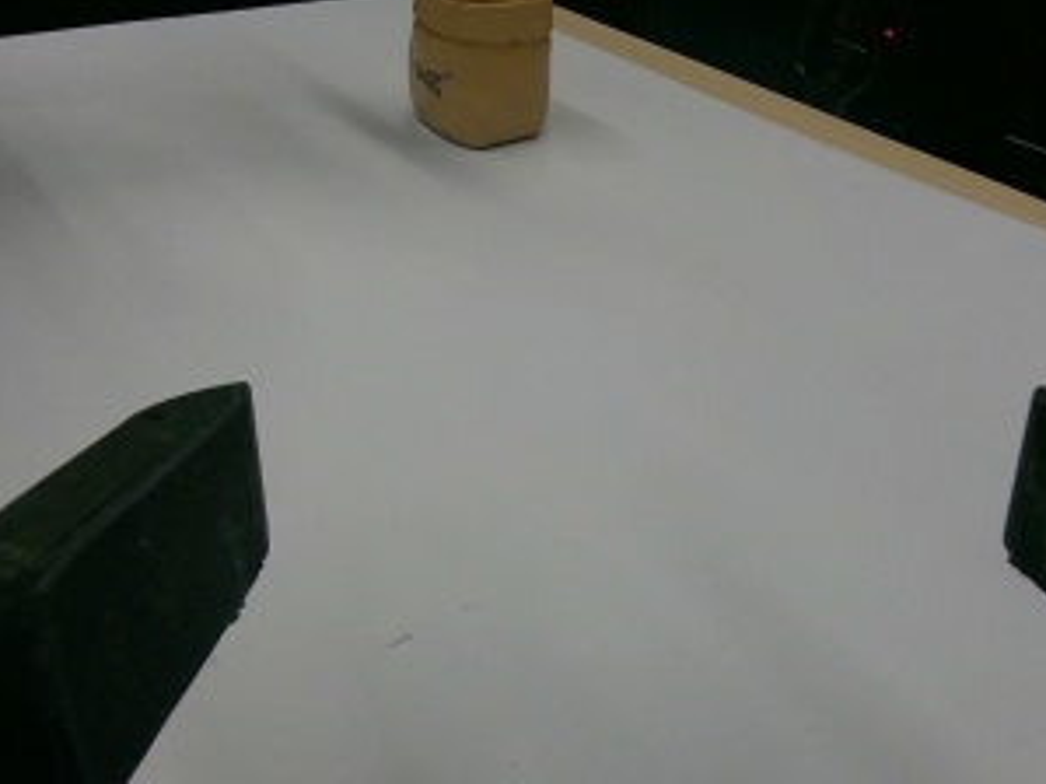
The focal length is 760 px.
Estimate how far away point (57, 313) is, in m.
0.281
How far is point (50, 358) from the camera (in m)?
0.262
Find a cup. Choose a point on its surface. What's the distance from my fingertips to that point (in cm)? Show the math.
Where the fingertips would meet: at (625, 421), depth ≈ 11.2 cm
Cup: at (481, 54), depth ≈ 38.4 cm
Forward = object depth − fingertip depth = 38.4 − 11.2 = 27.2 cm
Right of the fingertips ≈ -5.1 cm
Down from the fingertips ≈ -16.6 cm
Straight-line distance = √(forward² + right² + down²) = √(27.2² + (-5.1)² + (-16.6)²) = 32.3 cm
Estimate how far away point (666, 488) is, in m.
0.236
